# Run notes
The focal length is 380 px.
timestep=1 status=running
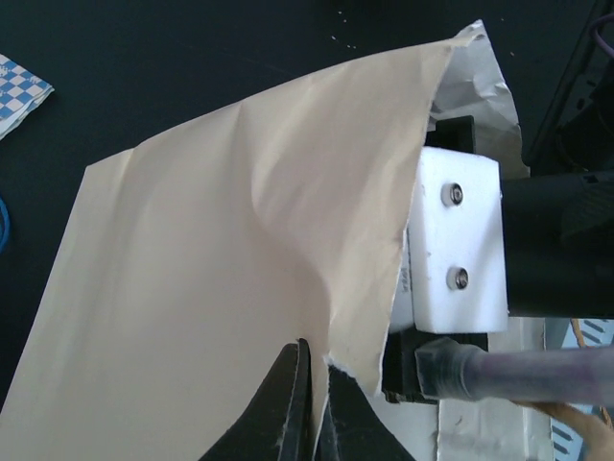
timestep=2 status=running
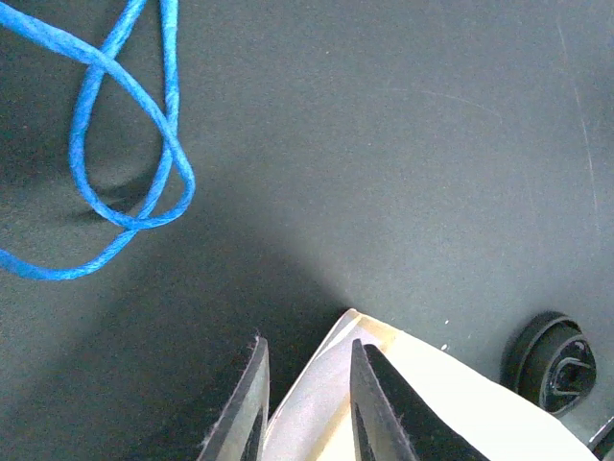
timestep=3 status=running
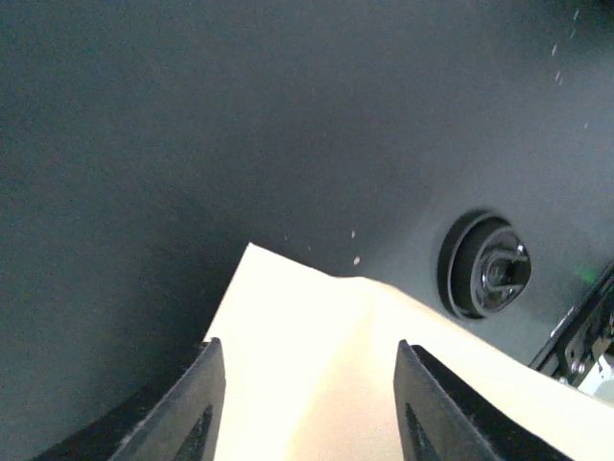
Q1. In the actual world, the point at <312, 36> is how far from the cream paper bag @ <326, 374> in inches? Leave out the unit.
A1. 7.6

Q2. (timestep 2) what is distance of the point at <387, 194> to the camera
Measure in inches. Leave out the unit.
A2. 7.8

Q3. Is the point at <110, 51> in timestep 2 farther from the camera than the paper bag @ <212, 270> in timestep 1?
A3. No

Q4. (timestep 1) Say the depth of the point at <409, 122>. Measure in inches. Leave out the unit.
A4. 3.8

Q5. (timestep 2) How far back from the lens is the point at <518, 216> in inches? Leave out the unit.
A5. 9.9

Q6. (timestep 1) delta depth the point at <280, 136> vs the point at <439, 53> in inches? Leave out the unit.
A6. 1.3

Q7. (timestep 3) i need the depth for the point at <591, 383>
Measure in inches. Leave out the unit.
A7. 16.8

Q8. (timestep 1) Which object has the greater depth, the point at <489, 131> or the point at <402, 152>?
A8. point at <489, 131>

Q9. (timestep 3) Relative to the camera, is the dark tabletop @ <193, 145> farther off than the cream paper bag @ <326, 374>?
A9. No

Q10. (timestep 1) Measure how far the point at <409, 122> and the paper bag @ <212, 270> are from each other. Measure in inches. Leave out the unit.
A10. 4.3

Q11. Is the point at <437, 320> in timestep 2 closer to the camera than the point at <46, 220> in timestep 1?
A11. Yes

